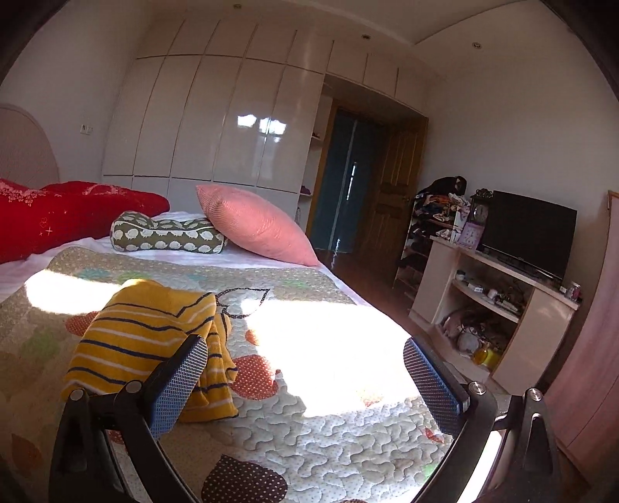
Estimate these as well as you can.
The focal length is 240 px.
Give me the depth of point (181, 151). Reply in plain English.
Close to 1.78 m.
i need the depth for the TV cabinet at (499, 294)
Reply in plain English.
The depth is 1.14 m.
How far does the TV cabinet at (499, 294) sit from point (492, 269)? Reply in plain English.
They're about 0.23 m apart.
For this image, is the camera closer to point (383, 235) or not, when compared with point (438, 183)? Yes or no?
No.
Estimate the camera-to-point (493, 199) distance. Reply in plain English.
About 1.32 m.
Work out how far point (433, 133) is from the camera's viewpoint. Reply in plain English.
It's 2.00 m away.
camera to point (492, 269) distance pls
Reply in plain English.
The depth is 1.29 m.
